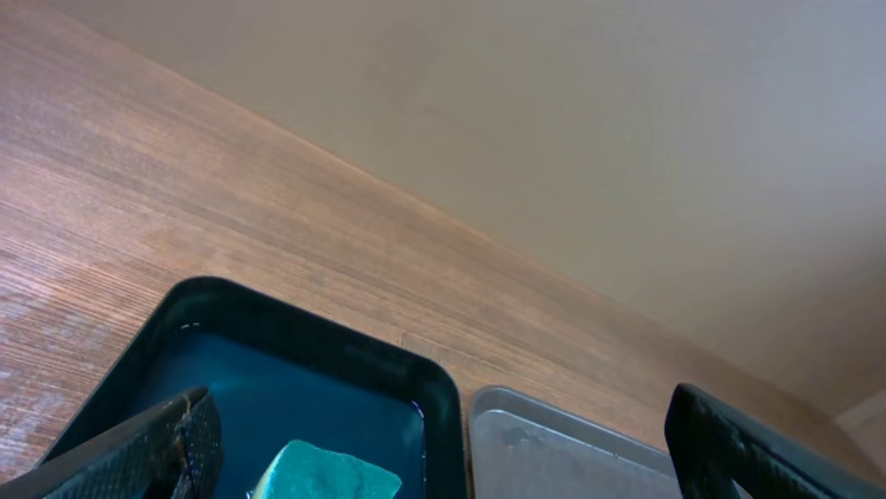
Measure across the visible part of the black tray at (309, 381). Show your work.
Real span ~ 18.9 cm
Edge pixels: (113, 366), (461, 438)
Span in pixels = sqrt((461 - 113)**2 + (438 - 366)**2) = 355 px
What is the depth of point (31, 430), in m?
0.20
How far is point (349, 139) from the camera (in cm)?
57.4
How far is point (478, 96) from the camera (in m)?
0.55
